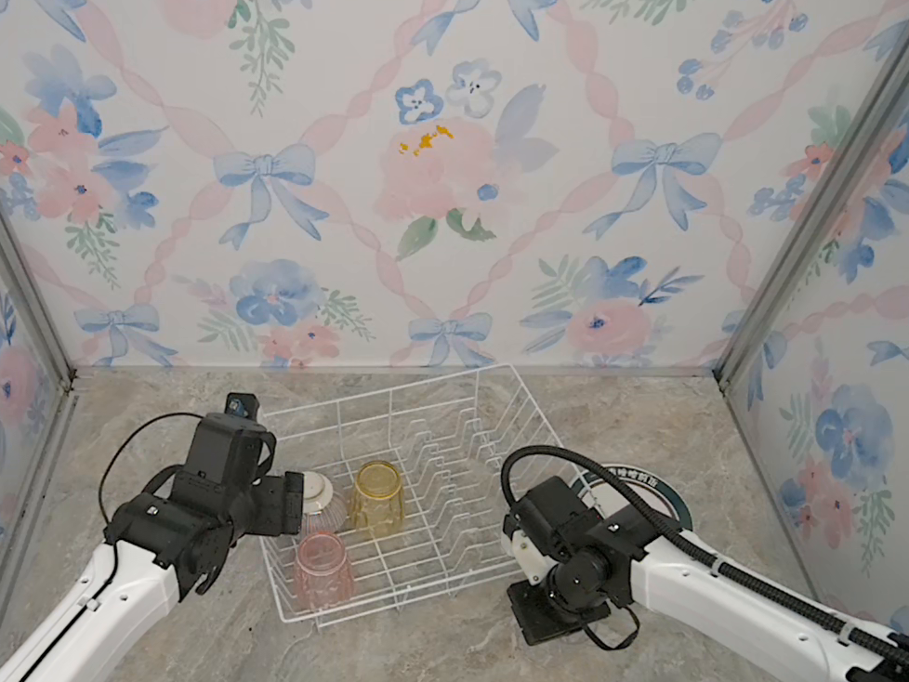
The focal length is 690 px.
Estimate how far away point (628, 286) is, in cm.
113.0
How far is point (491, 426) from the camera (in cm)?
113.8
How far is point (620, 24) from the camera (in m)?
0.84
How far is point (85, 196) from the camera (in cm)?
100.7
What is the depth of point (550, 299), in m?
1.15
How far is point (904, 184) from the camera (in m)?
0.88
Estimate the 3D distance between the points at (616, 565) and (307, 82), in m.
0.70
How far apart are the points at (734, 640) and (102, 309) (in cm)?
103.4
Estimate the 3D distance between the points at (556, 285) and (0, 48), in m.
0.84
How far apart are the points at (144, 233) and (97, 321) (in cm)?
20.8
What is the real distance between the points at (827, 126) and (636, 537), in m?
0.71
